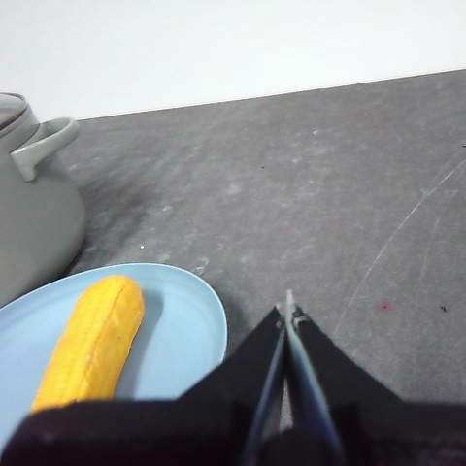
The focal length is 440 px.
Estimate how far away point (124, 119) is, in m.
0.784
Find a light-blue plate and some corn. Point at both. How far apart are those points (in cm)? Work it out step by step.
Light-blue plate: pixel (181, 339), depth ≈ 29.7 cm
Corn: pixel (90, 353), depth ≈ 25.1 cm
Offset in the image plane ≈ 4.0 cm
Depth offset = 29.7 - 25.1 = 4.6 cm
Distance = sqrt(offset in the image plane^2 + depth offset^2) = sqrt(4.0^2 + 4.6^2) = 6.1 cm
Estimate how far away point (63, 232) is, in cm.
36.7
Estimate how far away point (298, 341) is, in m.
0.103
